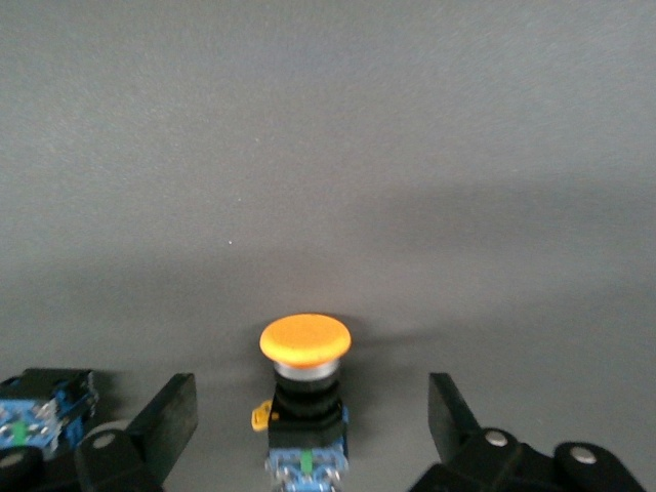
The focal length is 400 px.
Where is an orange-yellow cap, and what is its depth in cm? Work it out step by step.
Location: (299, 340)
Opposite edges: (260, 341), (350, 341)
Size in pixels = 350 − 260 = 90 px
True size ≈ 3.9 cm
Distance = focal length × true size ÷ size in pixels = 400 × 3.9 ÷ 90 = 17.3 cm
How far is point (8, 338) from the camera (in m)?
0.195
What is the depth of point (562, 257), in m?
0.185
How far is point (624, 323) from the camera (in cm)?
19.1
